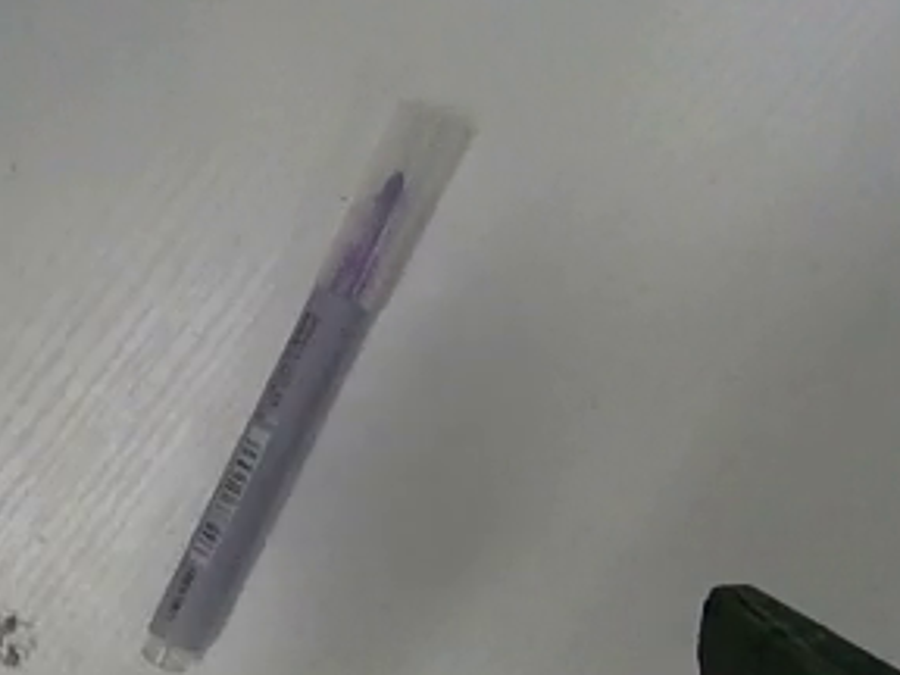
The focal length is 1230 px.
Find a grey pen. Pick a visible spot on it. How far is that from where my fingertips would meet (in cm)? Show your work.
Where the fingertips would meet: at (333, 605), depth ≈ 14.9 cm
Grey pen: at (423, 148), depth ≈ 23.7 cm
Ahead = object depth - fingertip depth = 23.7 - 14.9 = 8.8 cm
Right of the fingertips ≈ 1.4 cm
Down from the fingertips ≈ -7.8 cm
Straight-line distance = √(ahead² + right² + down²) = √(8.8² + 1.4² + (-7.8)²) = 11.8 cm
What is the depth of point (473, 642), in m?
0.24
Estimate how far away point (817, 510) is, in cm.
23.7
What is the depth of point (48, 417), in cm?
24.6
